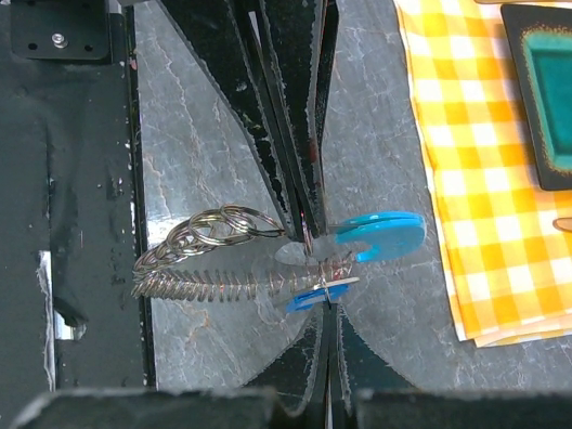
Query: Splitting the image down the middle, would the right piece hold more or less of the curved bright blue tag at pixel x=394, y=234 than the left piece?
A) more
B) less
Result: A
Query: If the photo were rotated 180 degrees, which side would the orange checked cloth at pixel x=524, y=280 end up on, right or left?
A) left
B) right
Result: A
